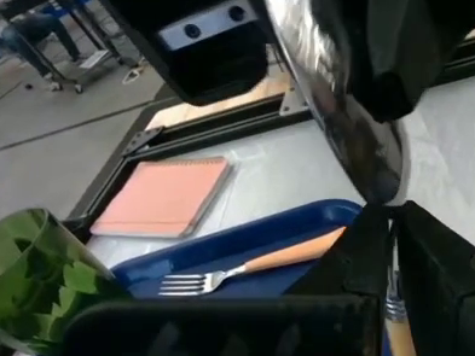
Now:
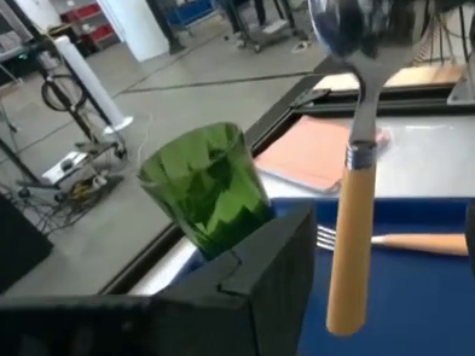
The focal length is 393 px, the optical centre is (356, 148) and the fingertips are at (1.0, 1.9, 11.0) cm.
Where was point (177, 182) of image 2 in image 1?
out of view
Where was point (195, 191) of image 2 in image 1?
[6, 300]
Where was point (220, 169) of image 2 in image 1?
[37, 265]
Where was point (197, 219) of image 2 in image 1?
[25, 331]
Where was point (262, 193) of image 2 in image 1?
[99, 269]
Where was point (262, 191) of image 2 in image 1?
[99, 267]
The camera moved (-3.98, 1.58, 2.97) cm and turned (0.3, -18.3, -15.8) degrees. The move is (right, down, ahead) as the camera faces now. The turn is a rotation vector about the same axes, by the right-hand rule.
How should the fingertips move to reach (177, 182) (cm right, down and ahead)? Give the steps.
Match in image 1: out of view, so can't triangulate
Depth ≈ 29.8 cm
Right of the camera = (x − centre x) × depth ÷ focal length = (177 − 356) × 29.8 ÷ 393 = -13.6 cm
Down from the camera = (y − centre y) × depth ÷ focal length = (182 − 148) × 29.8 ÷ 393 = 2.6 cm
Offset = (right, down, depth) − fingertips = (-13.6, 2.6, 29.8) − (1.0, 1.9, 11.0) = (-14.6, 0.7, 18.8) cm
If I closed now, would that point be between the fingertips? no
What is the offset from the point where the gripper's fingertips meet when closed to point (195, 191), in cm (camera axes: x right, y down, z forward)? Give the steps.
Match in image 1: (6, 300)
Lens distortion: small, but the point shifts too little to triangulate reliably
Depth ≈ 30.5 cm
Right of the camera = (x − centre x) × depth ÷ focal length = (195 − 356) × 30.5 ÷ 393 = -12.5 cm
Down from the camera = (y − centre y) × depth ÷ focal length = (191 − 148) × 30.5 ÷ 393 = 3.3 cm
Offset = (right, down, depth) − fingertips = (-12.5, 3.3, 30.5) − (1.0, 1.9, 11.0) = (-13.5, 1.4, 19.5) cm
If I closed now, would that point be between the fingertips? no
